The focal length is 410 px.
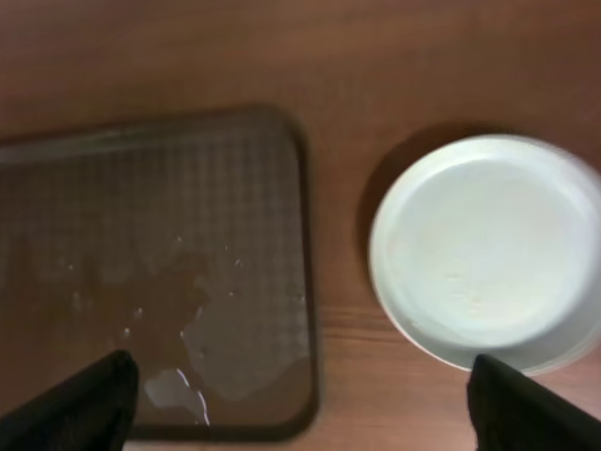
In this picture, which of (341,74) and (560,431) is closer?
(560,431)

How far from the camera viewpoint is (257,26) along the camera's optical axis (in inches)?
16.28

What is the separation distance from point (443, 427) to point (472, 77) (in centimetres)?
30.4

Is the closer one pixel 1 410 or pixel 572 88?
pixel 572 88

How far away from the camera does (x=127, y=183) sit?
0.417 m

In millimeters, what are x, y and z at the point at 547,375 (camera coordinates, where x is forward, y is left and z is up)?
(322, -198, -120)

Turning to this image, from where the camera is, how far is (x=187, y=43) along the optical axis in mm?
427

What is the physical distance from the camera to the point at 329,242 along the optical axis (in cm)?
37.0

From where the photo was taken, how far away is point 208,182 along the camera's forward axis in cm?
40.0

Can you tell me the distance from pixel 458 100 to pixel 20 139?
46.5 centimetres

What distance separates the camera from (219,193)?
0.396 m

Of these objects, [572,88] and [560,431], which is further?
[572,88]

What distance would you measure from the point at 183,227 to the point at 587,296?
0.356 meters

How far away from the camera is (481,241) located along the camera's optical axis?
34.2 centimetres

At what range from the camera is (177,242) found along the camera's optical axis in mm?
398

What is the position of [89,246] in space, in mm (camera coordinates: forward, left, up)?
(416, 217, -21)

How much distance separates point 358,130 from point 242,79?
0.131m

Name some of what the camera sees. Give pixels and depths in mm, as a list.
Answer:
- plates (503, 252): 337 mm
